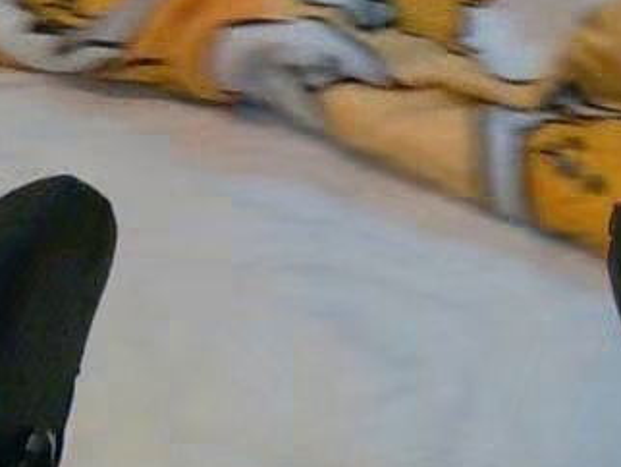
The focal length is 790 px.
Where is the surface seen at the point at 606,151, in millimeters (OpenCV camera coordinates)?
(148, -41, 397)

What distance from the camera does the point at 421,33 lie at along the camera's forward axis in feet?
1.60

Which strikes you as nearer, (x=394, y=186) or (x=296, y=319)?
(x=296, y=319)

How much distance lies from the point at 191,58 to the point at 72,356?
0.43 m

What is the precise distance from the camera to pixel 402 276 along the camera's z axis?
0.39 metres

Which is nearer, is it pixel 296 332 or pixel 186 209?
pixel 296 332

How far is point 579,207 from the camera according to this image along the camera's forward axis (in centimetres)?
37.3

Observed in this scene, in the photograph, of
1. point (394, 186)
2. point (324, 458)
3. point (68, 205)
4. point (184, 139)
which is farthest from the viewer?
point (184, 139)

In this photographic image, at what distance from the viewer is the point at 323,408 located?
344 mm

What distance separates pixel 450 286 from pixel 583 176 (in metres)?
0.08

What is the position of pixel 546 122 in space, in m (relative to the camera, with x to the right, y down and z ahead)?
(0.125, -0.059, 0.417)

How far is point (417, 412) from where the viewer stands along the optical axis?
0.34 meters

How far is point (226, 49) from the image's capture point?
468mm

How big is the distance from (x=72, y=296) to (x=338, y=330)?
29.0cm

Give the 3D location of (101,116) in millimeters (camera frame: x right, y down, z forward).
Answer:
(-144, -81, 546)

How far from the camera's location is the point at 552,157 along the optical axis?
39.4 centimetres

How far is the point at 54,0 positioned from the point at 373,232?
1.086ft

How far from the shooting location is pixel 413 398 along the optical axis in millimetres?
343

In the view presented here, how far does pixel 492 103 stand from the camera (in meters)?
0.43

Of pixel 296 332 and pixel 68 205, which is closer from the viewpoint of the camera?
pixel 68 205

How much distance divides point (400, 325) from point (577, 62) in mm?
179

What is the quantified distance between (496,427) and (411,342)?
0.05m

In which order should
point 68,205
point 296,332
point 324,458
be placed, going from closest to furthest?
point 68,205, point 324,458, point 296,332
